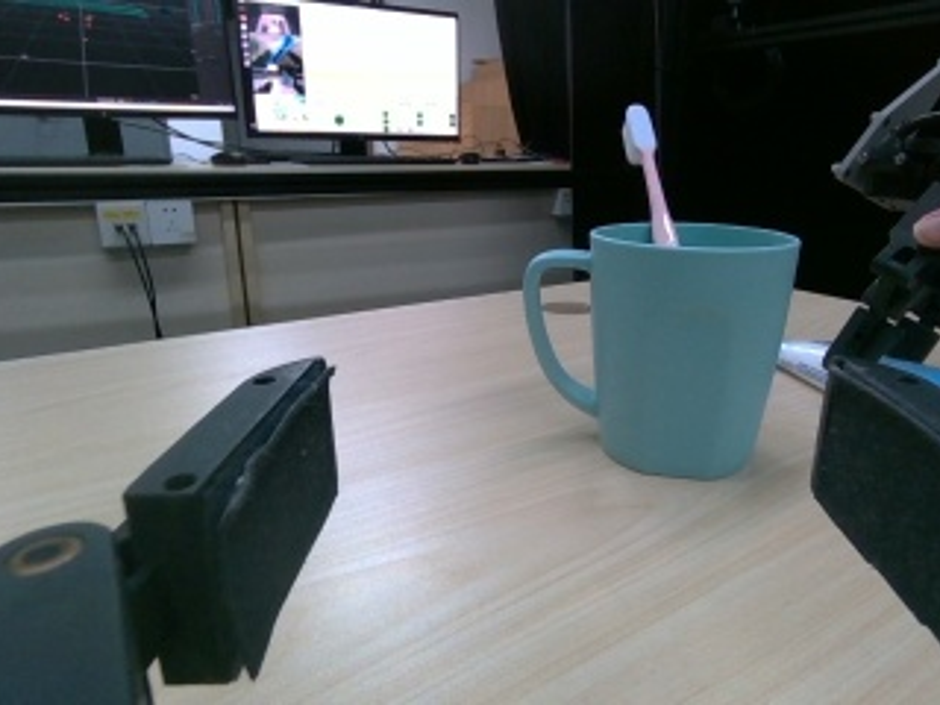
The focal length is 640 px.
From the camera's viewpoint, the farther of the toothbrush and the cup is the toothbrush.
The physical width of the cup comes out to 107 mm.
